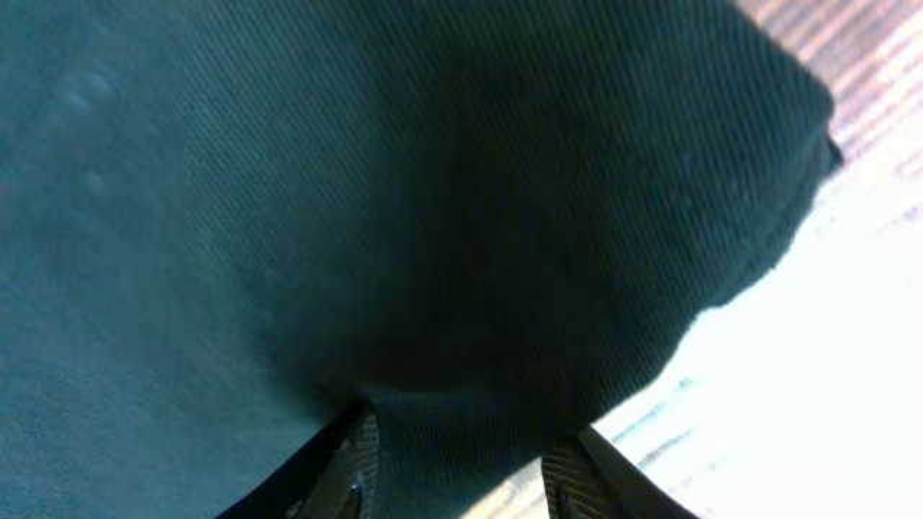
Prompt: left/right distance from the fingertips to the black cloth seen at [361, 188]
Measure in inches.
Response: 0.6 left

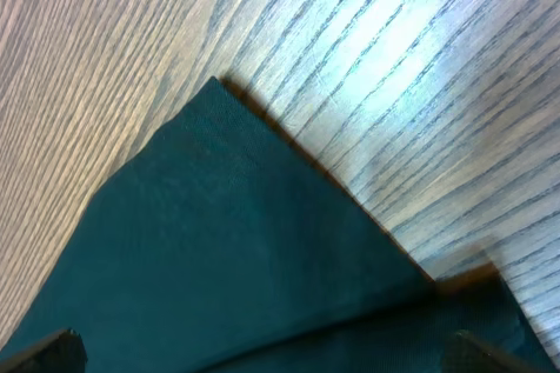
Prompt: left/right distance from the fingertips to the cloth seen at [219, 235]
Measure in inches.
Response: 0.9 left

